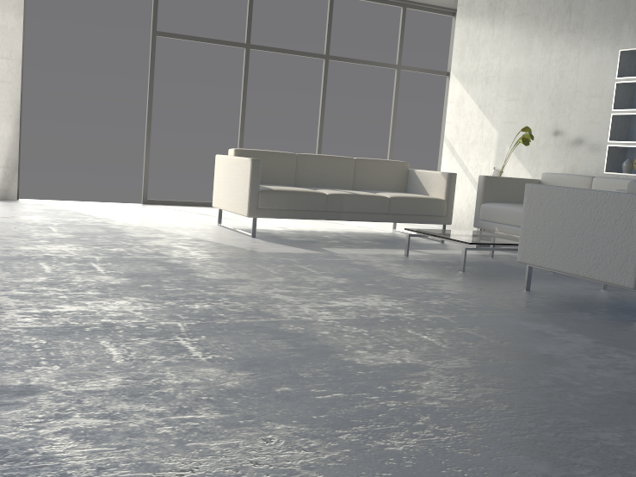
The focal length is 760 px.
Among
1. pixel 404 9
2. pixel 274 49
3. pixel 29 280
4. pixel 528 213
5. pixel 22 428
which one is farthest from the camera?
pixel 404 9

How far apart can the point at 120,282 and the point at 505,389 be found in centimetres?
191

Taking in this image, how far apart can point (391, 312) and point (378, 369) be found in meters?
0.95

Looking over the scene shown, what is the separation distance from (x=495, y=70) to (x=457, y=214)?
150 cm

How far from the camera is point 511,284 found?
14.7ft

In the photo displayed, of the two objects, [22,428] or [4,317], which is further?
[4,317]

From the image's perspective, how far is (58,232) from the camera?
508 cm

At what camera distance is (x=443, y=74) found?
9342mm

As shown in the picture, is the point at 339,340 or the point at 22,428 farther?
the point at 339,340

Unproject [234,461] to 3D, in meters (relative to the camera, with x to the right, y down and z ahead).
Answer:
(-0.18, 0.48, 1.63)

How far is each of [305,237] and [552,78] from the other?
8.89 ft

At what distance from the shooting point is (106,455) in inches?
62.9

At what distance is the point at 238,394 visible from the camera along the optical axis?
2.07 metres

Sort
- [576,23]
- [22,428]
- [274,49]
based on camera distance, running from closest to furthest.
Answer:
[22,428] → [576,23] → [274,49]

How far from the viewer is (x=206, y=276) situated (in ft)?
12.7

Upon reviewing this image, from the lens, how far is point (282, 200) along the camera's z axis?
5772 millimetres

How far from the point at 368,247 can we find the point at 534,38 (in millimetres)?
2818

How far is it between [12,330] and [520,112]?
225 inches

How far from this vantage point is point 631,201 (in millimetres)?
3610

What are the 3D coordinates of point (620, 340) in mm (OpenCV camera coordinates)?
(1247, 421, 3197)

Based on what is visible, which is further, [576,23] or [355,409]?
[576,23]

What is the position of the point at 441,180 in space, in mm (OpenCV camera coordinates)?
(1052, -494, 6543)

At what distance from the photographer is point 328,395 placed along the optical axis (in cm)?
213
